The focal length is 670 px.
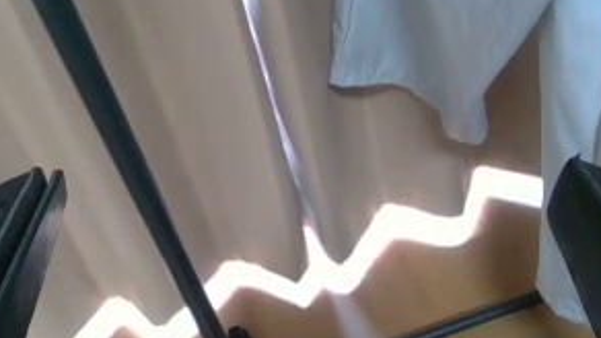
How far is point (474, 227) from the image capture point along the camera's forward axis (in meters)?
0.971

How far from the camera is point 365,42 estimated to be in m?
0.703

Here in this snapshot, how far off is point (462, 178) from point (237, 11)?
1.475ft

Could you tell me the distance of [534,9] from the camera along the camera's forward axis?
49.1 cm

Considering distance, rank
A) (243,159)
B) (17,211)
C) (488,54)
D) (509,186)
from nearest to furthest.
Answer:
(17,211) < (488,54) < (243,159) < (509,186)

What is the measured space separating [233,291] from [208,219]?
145 millimetres

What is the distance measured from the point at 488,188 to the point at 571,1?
51.0 cm

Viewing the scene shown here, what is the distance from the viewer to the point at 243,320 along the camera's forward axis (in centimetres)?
90.7

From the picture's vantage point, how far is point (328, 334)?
0.881 meters

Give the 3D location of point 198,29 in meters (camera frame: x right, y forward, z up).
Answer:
(-0.096, 0.629, 0.129)

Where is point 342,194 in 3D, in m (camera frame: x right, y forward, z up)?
(0.052, 0.844, -0.033)

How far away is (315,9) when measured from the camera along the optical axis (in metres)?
0.655

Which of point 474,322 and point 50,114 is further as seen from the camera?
point 474,322

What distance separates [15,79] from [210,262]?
13.96 inches

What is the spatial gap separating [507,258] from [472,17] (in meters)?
0.471

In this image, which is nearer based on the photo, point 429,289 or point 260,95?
point 260,95

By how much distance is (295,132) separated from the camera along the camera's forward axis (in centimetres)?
73.8

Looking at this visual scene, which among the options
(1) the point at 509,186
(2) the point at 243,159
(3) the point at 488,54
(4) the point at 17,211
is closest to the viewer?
(4) the point at 17,211

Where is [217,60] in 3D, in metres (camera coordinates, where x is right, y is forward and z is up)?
(-0.082, 0.655, 0.104)

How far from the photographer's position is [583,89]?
1.660 feet

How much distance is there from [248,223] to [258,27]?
25.9 cm

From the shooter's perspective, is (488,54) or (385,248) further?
(385,248)

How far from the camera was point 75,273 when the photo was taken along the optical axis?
827 mm
